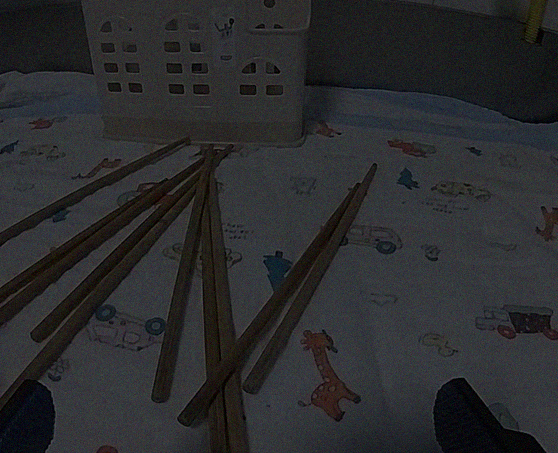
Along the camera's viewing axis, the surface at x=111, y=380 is 22 cm out.
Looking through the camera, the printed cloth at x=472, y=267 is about 30 cm away.
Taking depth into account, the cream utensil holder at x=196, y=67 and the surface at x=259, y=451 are 30 cm apart.
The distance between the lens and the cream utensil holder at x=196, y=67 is 37 cm.
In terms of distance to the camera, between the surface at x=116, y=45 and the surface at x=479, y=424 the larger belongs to the surface at x=116, y=45.
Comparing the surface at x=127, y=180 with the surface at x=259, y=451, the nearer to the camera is the surface at x=259, y=451.
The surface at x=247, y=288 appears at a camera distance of 27 cm.
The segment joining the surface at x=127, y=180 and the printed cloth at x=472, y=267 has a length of 27 cm.
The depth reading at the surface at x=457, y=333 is 25 cm.
